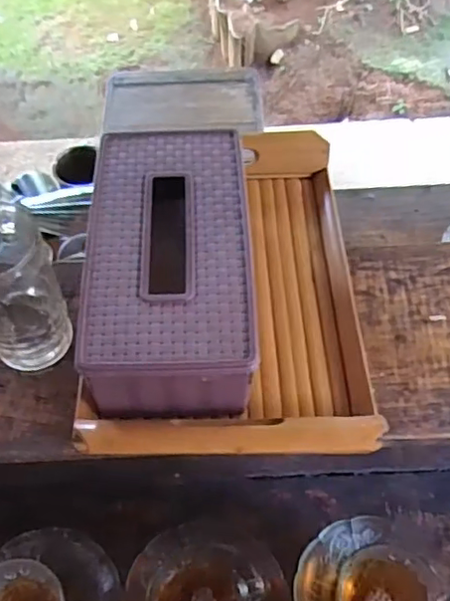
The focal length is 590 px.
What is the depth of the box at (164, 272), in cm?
48.6
